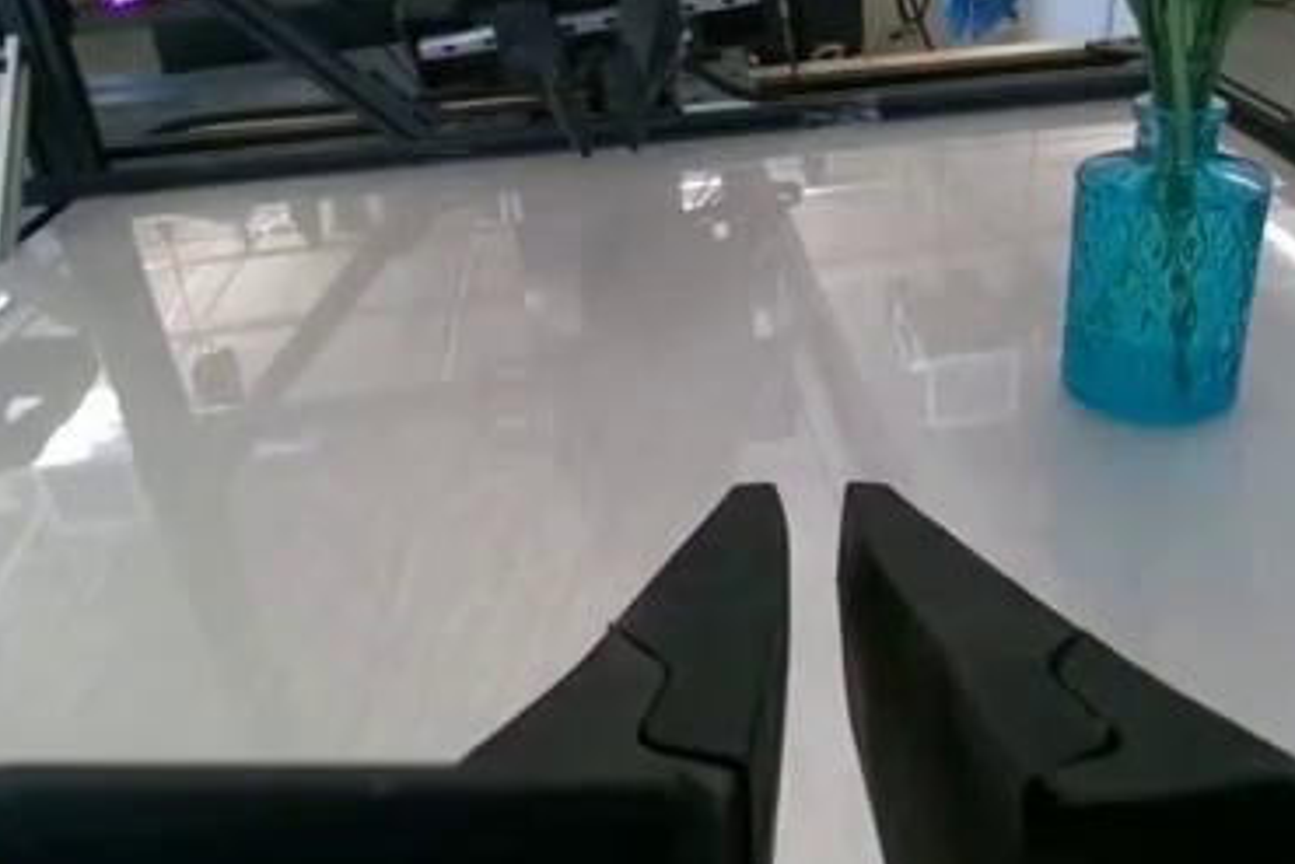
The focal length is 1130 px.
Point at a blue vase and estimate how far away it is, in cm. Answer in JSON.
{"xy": [1170, 201], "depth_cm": 37.2}
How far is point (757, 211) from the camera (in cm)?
62.0
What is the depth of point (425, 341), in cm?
50.9
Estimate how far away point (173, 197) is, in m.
0.722
